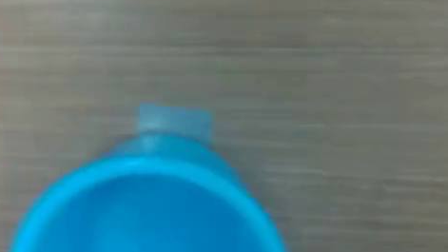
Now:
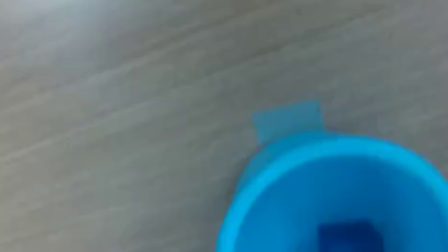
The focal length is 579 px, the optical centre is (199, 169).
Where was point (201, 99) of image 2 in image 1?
[86, 67]
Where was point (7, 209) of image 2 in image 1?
out of view
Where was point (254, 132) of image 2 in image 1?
[132, 123]
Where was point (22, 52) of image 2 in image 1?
out of view
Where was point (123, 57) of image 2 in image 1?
out of view
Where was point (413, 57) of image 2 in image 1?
[317, 105]
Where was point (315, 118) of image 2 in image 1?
[199, 131]
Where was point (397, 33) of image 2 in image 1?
[309, 75]
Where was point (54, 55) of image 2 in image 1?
out of view
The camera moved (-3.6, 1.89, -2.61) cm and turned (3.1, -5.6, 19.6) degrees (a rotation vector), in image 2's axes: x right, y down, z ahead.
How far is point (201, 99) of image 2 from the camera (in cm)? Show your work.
Match in image 1: (86, 67)
Lens distortion: small
Corrected for the turn = (86, 67) rotated by (-3.1, 5.6, -19.6) degrees = (122, 133)
Disparity in x = 122 - 201 = -79 px
Pixels from centre = 122 - 199 = -77 px
Depth = (focal length * move right - pixels from centre * move ahead) / disparity = (579 * (-3.6) - (-77) * (-2.61)) / (-79) = (-2084.4 - 200.97) / (-79) = -2285.37 / (-79) = 28.9 cm
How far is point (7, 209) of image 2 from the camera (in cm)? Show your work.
Match in image 1: out of view, so can't triangulate
Depth: about 30.6 cm
